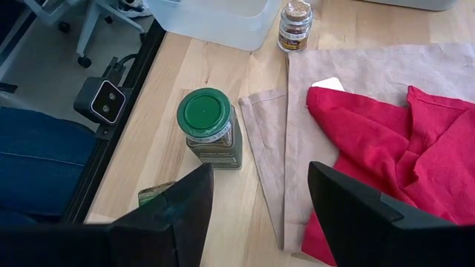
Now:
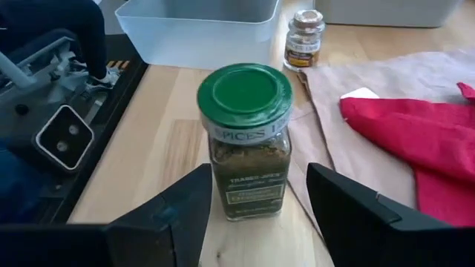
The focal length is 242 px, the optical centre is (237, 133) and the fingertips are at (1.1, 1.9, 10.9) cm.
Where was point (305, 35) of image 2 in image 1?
[294, 26]
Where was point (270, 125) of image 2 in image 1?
[217, 134]
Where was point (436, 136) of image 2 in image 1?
[362, 132]
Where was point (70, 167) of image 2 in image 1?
[112, 121]
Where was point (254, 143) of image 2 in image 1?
[208, 142]
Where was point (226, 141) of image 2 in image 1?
[193, 140]
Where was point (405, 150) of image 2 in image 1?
[337, 139]
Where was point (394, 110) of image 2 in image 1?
[345, 105]
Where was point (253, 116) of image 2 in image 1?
[207, 130]
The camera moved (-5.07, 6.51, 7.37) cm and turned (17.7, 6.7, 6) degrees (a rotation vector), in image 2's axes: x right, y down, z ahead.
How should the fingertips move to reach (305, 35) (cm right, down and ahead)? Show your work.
Match in image 1: (294, 26)
Lens distortion: small
Corrected for the turn = (294, 26) rotated by (-17.7, -6.7, -6) degrees = (255, 105)
Disparity in y = 105 − 35 = 70 px
Pixels from centre = 105 − 133 = -28 px
Depth = (focal length × move down − pixels from centre × move ahead) ÷ disparity = (242 × 6.51 − (-28) × 7.37) ÷ 70 = (1575.42 − (-206.36)) ÷ 70 = 1781.78 ÷ 70 = 25.5 cm
Right of the camera ≈ 7.3 cm
Down from the camera ≈ -10.5 cm
Offset = (right, down, depth) − fingertips = (7.3, -10.5, 25.5) − (1.1, 1.9, 10.9) = (6.2, -12.4, 14.6) cm
Would closing now pinch that exact spot? no
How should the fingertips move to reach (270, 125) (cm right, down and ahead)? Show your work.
Match in image 1: (217, 134)
Lens distortion: small
Corrected for the turn = (217, 134) rotated by (-17.7, -6.7, -6) degrees = (190, 216)
Disparity in y = 216 − 125 = 91 px
Pixels from centre = 216 − 133 = 83 px
Depth = (focal length × move down − pixels from centre × move ahead) ÷ disparity = (242 × 6.51 − 83 × 7.37) ÷ 91 = (1575.42 − 611.71) ÷ 91 = 963.71 ÷ 91 = 10.6 cm
Right of the camera = (x − centre x) × depth ÷ focal length = (270 − 237) × 10.6 ÷ 242 = 1.4 cm
Down from the camera = (y − centre y) × depth ÷ focal length = (125 − 133) × 10.6 ÷ 242 = -0.4 cm
Offset = (right, down, depth) − fingertips = (1.4, -0.4, 10.6) − (1.1, 1.9, 10.9) = (0.3, -2.3, -0.3) cm
Would closing now pinch that exact spot? no
